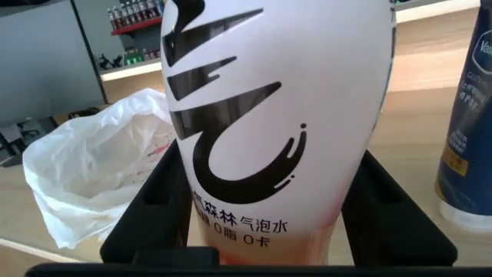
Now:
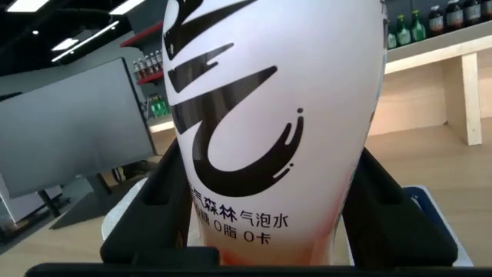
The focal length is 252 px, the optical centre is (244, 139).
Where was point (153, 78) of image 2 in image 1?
[129, 29]
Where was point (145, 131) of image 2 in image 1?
[96, 80]
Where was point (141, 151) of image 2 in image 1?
[92, 99]
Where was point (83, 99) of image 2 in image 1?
[32, 42]
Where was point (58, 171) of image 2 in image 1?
[9, 112]
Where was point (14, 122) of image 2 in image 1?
out of view
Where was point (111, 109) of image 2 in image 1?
[60, 55]
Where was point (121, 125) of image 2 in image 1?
[71, 71]
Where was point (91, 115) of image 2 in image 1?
[40, 58]
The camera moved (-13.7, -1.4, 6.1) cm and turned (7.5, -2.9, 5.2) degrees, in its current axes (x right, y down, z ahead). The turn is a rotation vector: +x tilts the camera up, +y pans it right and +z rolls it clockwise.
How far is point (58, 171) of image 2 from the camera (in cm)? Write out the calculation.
Same point in image 1: (9, 112)
Lens distortion: small
Without the rotation = (9, 112) rotated by (-7.5, 2.9, -5.2) degrees = (32, 165)
Parallax in x = 32 - 58 = -26 px
Pixels from centre = 32 - 244 = -212 px
Depth = (focal length · move right - pixels from centre · move ahead) / parallax = (252 · (-13.7) - (-212) · 6.1) / (-26) = (-3452.4 - (-1293.2)) / (-26) = -2159.2 / (-26) = 83.0 cm
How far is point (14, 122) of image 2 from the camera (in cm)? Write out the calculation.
Same point in image 1: out of view, so can't triangulate
Depth by eye ≈ 80.8 cm
